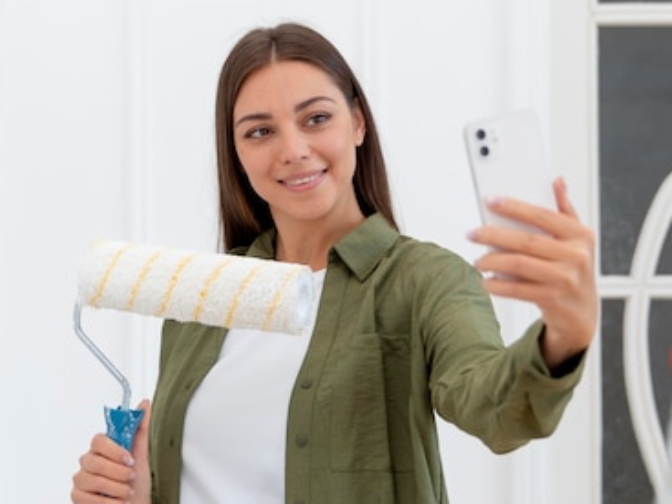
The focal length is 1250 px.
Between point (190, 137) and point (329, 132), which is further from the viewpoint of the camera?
point (190, 137)

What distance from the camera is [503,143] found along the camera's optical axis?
3.63 ft

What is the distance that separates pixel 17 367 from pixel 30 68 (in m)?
0.61

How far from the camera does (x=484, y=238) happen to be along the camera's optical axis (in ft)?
3.31

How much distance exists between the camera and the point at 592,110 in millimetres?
2569

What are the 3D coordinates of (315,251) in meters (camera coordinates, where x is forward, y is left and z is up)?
(1.74, 0.03, 0.00)

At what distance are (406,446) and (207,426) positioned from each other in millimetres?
260

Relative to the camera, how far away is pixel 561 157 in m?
2.57

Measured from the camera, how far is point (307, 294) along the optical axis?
142 cm

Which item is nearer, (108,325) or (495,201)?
(495,201)

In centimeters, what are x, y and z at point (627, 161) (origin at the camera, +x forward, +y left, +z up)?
(257, -60, 19)

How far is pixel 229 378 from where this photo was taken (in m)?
1.66

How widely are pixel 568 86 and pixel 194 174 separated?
79 centimetres

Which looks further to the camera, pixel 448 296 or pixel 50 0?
pixel 50 0

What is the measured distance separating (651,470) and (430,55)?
953mm

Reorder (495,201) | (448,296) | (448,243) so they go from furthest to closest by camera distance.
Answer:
(448,243)
(448,296)
(495,201)

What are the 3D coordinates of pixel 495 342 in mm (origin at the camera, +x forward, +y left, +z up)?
(1384, -175, -99)

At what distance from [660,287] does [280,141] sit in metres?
1.21

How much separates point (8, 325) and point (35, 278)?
4.3 inches

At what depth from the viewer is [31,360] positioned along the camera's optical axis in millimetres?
2527

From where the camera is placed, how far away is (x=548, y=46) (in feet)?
8.23

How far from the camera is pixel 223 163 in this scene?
178 cm

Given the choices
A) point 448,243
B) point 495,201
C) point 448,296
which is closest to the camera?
point 495,201
